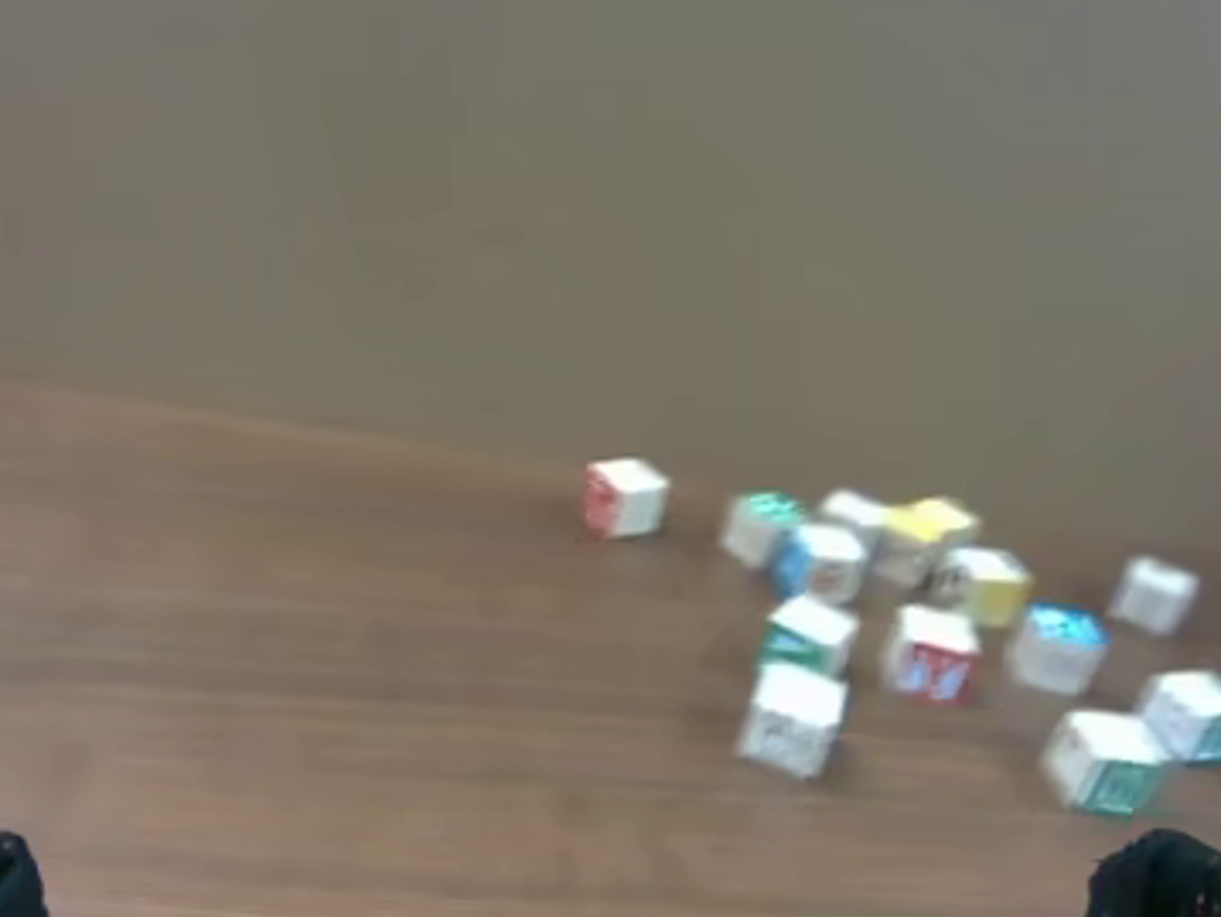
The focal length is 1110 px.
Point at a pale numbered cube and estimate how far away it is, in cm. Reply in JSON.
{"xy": [1195, 710], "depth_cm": 49.7}
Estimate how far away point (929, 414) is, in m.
0.67
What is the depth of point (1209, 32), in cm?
58.2
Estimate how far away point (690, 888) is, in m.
0.37
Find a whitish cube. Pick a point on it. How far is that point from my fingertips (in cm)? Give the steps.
Where the fingertips would meet: at (575, 889), depth ≈ 9.5 cm
Whitish cube: at (1058, 645), depth ≈ 52.8 cm
Forward = object depth − fingertip depth = 52.8 − 9.5 = 43.3 cm
Right of the fingertips ≈ 22.7 cm
Down from the fingertips ≈ 3.7 cm
Distance = √(forward² + right² + down²) = √(43.3² + 22.7² + 3.7²) = 49.0 cm
